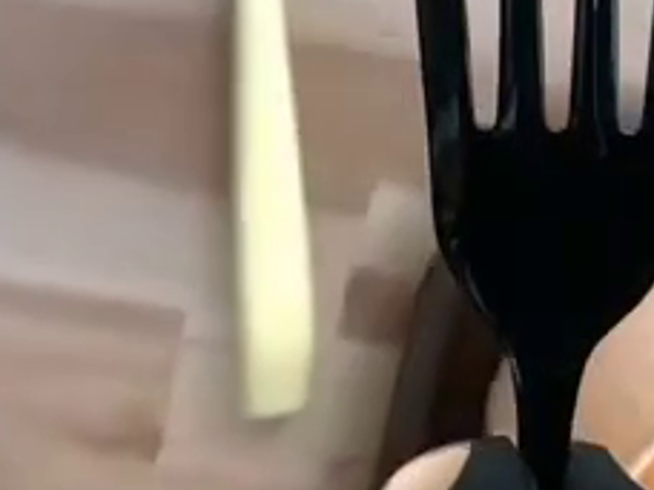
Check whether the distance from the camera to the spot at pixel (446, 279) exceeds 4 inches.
Yes.
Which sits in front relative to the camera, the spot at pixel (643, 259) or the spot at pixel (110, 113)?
The spot at pixel (643, 259).
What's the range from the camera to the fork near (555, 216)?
3.7 inches.
